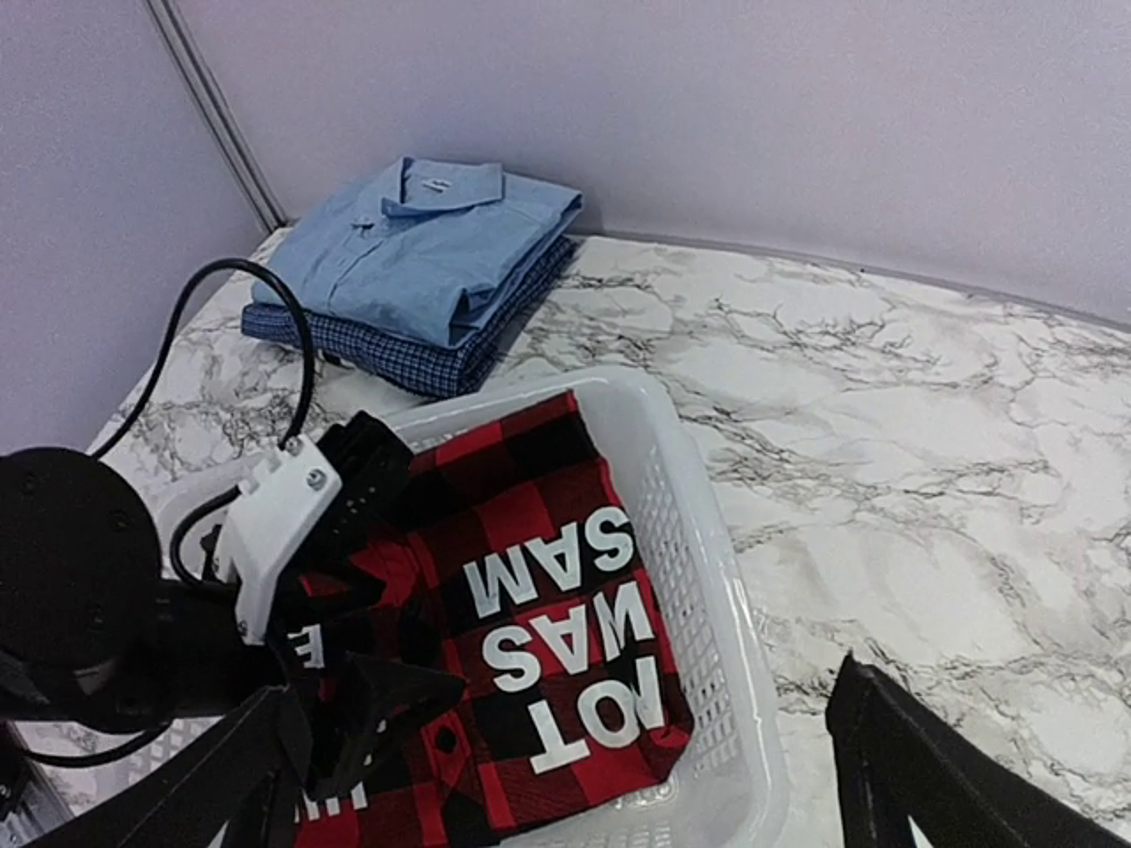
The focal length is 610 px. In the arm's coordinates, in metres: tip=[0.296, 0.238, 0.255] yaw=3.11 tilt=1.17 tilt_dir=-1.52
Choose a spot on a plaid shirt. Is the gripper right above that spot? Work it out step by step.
Plaid shirt: at (555, 732)
Where the gripper would land: (649, 807)
Gap right in the image ≈ -0.043 m
Gap up in the image ≈ 0.041 m
Image right, in the arm's axes = (cos(yaw), sin(yaw)) = (cos(3.11), sin(3.11)) = (-1.000, 0.032)
Image up, in the arm's axes = (-sin(yaw), cos(yaw)) = (-0.032, -1.000)
Move = gap right * image right + gap up * image up = -0.043 * (-1.000, 0.032) + 0.041 * (-0.032, -1.000) = (0.042, -0.042) m
New position = tip + move = (0.296, 0.238) + (0.042, -0.042) = (0.338, 0.196) m
Distance to move = sqrt(0.042^2 + (-0.042)^2) = 0.059 m
Lined up (within 0.02 m)? 0.059 >= 0.02, so no
